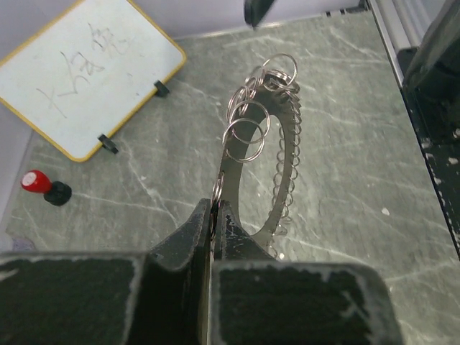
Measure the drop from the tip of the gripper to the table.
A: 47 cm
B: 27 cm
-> B
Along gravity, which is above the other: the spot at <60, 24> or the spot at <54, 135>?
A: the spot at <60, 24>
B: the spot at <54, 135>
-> A
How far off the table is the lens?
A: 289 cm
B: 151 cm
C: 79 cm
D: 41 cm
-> D
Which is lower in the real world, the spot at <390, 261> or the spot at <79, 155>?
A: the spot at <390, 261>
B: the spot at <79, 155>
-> A
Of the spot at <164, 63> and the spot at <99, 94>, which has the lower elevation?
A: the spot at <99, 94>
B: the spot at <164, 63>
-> B
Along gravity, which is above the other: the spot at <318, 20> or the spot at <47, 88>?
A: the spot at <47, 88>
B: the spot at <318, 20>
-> A
